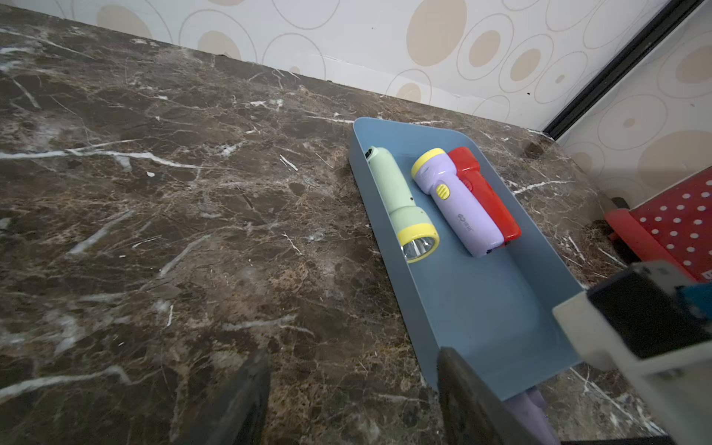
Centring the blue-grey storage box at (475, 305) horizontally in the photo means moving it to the left.
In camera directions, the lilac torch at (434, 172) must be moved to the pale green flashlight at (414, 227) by 4.1 centimetres left, 5.8 centimetres down and 7.5 centimetres back.
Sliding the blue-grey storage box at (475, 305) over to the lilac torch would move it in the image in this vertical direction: up.
